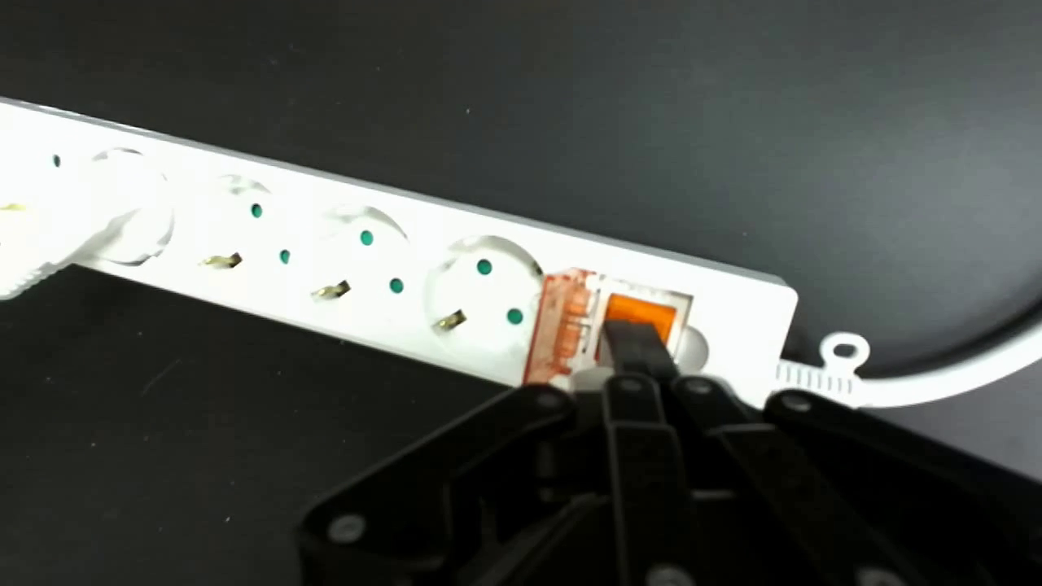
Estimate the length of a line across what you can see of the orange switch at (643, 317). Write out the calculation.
Real size ≈ 2.0 cm
Edge pixels: (606, 306), (671, 326)
Size in pixels = √((671 − 606)² + (326 − 306)²) = 68 px
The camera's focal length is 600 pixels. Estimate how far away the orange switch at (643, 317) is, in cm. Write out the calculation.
Distance = focal length × real size / size in pixels = 600 × 2.0 / 68 = 17.6 cm
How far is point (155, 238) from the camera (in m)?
0.204
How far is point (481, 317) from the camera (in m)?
0.190
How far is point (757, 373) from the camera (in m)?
0.174
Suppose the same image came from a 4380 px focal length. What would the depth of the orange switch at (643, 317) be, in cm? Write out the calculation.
Distance = focal length × real size / size in pixels = 4380 × 2.0 / 68 = 128.8 cm
